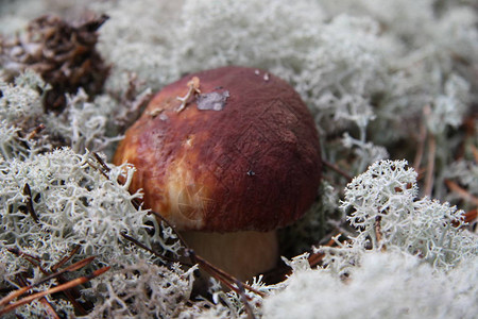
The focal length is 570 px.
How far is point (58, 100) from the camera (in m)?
0.22
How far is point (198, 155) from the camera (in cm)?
18.1
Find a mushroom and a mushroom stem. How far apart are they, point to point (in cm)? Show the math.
Mushroom: at (227, 164), depth ≈ 18.0 cm
Mushroom stem: at (237, 251), depth ≈ 20.0 cm
Offset in the image plane ≈ 3.1 cm
Depth offset = 20.0 - 18.0 = 2.0 cm
Straight-line distance = √(offset in the image plane² + depth offset²) = √(3.1² + 2.0²) = 3.7 cm
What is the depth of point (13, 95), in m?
0.20
